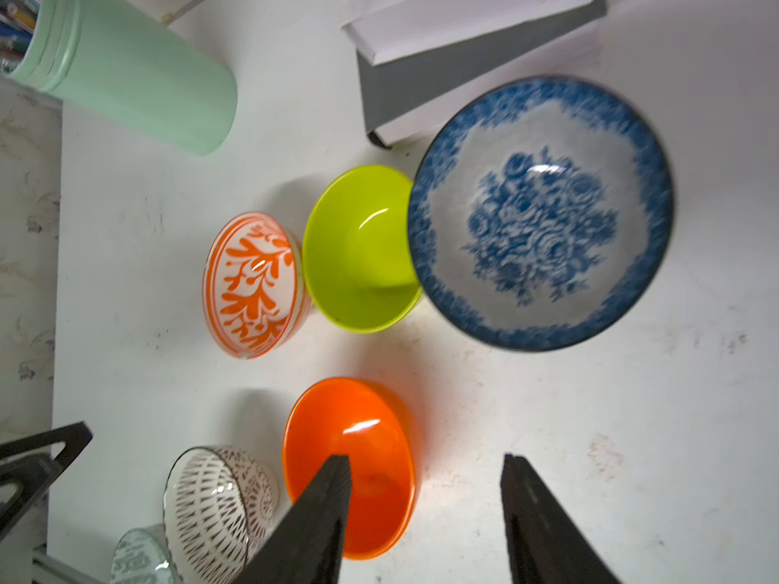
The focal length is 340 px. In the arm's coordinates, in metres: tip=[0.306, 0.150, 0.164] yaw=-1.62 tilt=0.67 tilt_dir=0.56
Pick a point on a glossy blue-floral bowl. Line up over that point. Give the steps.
Glossy blue-floral bowl: at (541, 210)
Going straight down, the gripper lands at: (513, 375)
Gap right in the image ≈ 0.025 m
Gap up in the image ≈ 0.097 m
Image right, in the arm's axes = (cos(yaw), sin(yaw)) = (cos(-1.62), sin(-1.62)) = (-0.049, -0.999)
Image up, in the arm's axes = (-sin(yaw), cos(yaw)) = (0.999, -0.049)
Move = gap right × image right + gap up × image up = 0.025 × (-0.049, -0.999) + 0.097 × (0.999, -0.049) = (0.096, -0.030) m
Goal = tip + move = (0.306, 0.150) + (0.096, -0.030) = (0.402, 0.120) m
Length of the move = √(0.096² + (-0.030)²) = 0.101 m
Lined up to begin with (within 0.02 m)? 0.101 ≥ 0.02, so no
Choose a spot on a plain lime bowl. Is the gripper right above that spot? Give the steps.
Plain lime bowl: at (358, 266)
Going straight down, the gripper lands at: (513, 375)
Gap right in the image ≈ -0.124 m
Gap up in the image ≈ 0.076 m
Image right, in the arm's axes = (cos(yaw), sin(yaw)) = (cos(-1.62), sin(-1.62)) = (-0.049, -0.999)
Image up, in the arm's axes = (-sin(yaw), cos(yaw)) = (0.999, -0.049)
Move = gap right × image right + gap up × image up = -0.124 × (-0.049, -0.999) + 0.076 × (0.999, -0.049) = (0.082, 0.120) m
Goal = tip + move = (0.306, 0.150) + (0.082, 0.120) = (0.388, 0.270) m
Length of the move = √(0.082² + 0.120²) = 0.145 m
Lined up (within 0.02 m)? 0.145 ≥ 0.02, so no
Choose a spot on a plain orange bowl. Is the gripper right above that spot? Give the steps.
Plain orange bowl: at (348, 418)
Going straight down, the gripper lands at: (513, 375)
Gap right in the image ≈ -0.125 m
Gap up in the image ≈ -0.038 m
Image right, in the arm's axes = (cos(yaw), sin(yaw)) = (cos(-1.62), sin(-1.62)) = (-0.049, -0.999)
Image up, in the arm's axes = (-sin(yaw), cos(yaw)) = (0.999, -0.049)
Move = gap right × image right + gap up × image up = -0.125 × (-0.049, -0.999) + (-0.038) × (0.999, -0.049) = (-0.032, 0.127) m
Goal = tip + move = (0.306, 0.150) + (-0.032, 0.127) = (0.274, 0.277) m
Length of the move = √((-0.032)² + 0.127²) = 0.131 m
Lined up (within 0.02 m)? 0.131 ≥ 0.02, so no
